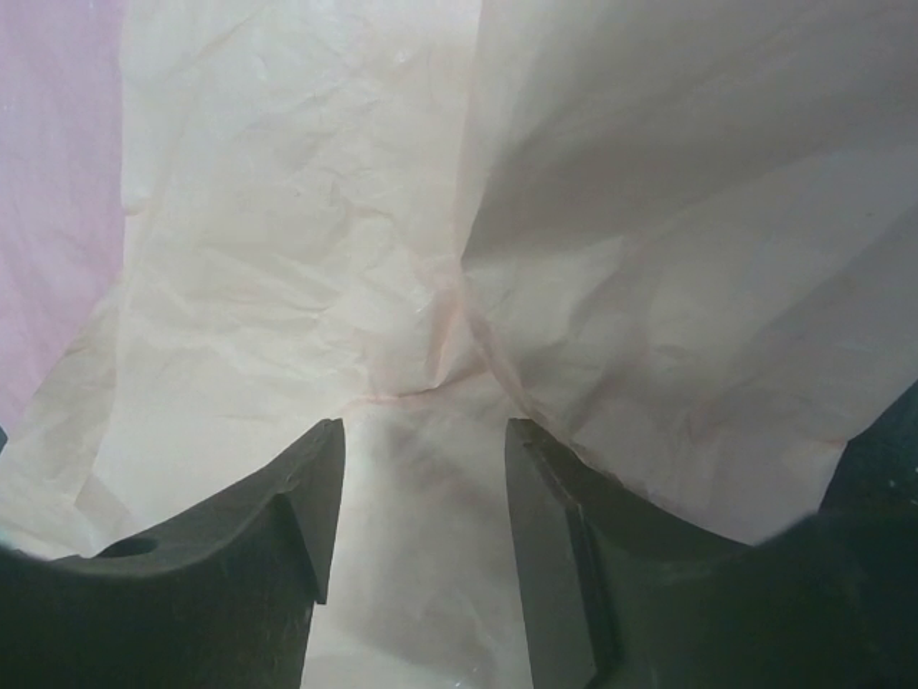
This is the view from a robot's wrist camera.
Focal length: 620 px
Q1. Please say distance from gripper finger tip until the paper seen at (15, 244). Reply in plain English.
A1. Straight-line range from the fingertips to the paper seen at (15, 244): 0.271 m.

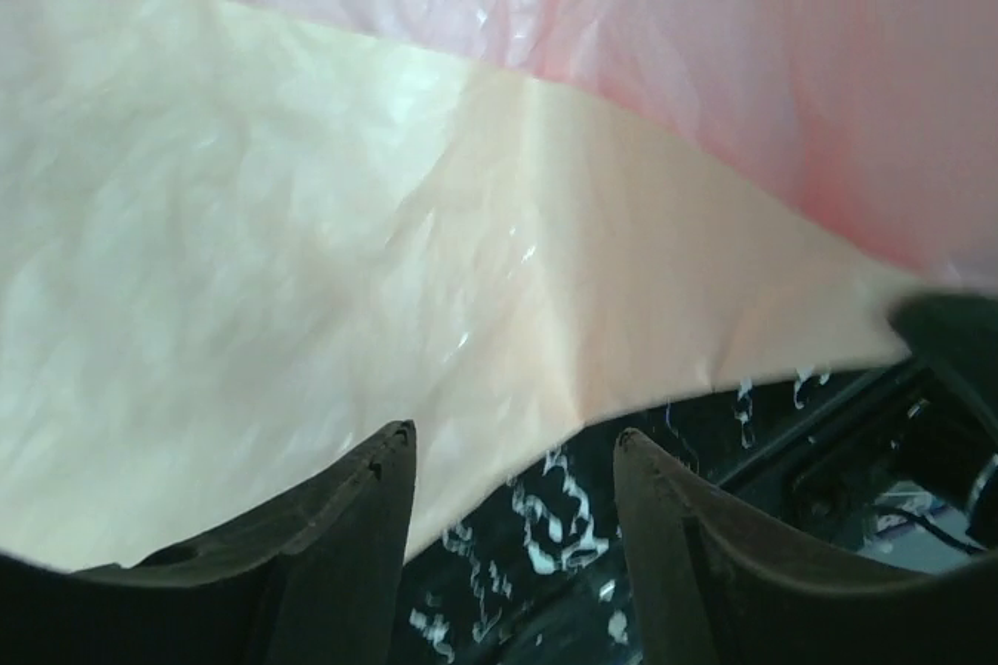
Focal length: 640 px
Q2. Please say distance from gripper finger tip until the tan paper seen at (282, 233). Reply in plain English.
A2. Straight-line range from the fingertips to the tan paper seen at (282, 233): 0.107 m.

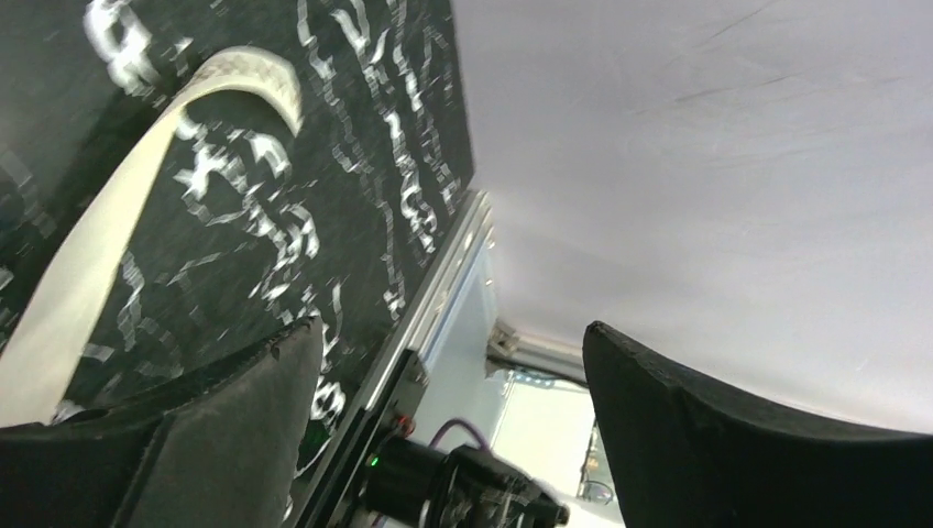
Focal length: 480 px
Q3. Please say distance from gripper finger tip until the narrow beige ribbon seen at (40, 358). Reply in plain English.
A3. Straight-line range from the fingertips to the narrow beige ribbon seen at (40, 358): 0.128 m.

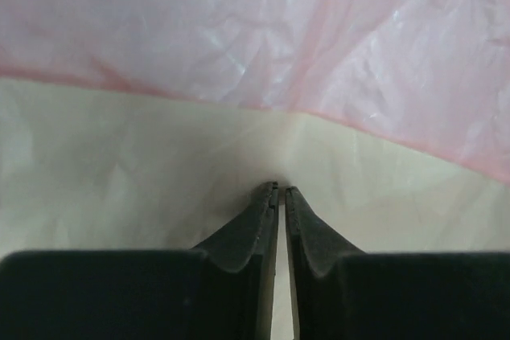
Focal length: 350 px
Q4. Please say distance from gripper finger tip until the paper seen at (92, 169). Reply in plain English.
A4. Straight-line range from the fingertips to the paper seen at (92, 169): 0.072 m.

